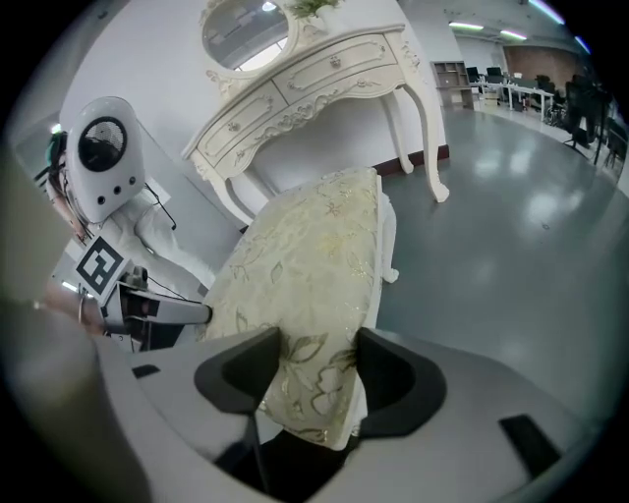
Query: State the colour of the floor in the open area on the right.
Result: Grey-green
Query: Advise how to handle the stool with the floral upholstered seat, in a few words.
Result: Grip firmly without snagging the fabric
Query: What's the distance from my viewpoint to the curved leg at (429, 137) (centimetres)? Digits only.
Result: 37.6
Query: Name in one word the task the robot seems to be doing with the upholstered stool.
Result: Moving
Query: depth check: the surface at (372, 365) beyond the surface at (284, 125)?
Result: Nope
